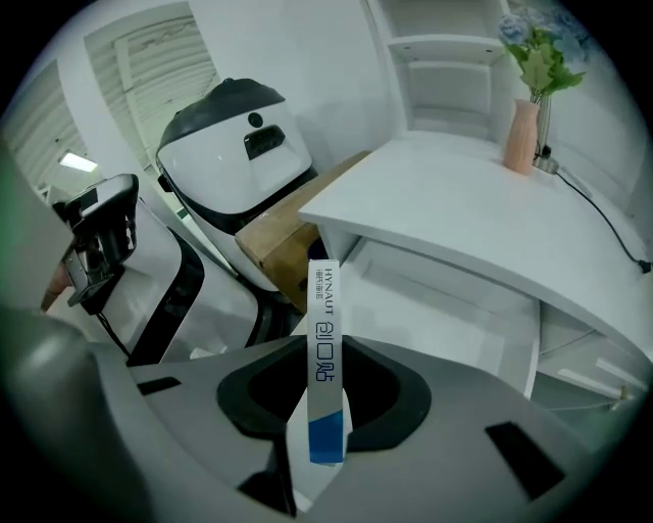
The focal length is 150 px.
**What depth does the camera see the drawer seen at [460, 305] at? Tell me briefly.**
It's about 24.0 centimetres away.

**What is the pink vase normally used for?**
Holding flowers.

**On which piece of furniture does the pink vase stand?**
The pink vase stands on the white desk.

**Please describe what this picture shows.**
A wide-angle view from a gripper shows a slim white box with a blue end in front of an open white drawer, with a white desk, a vase, blue flowers and large white-and-black machines nearby.

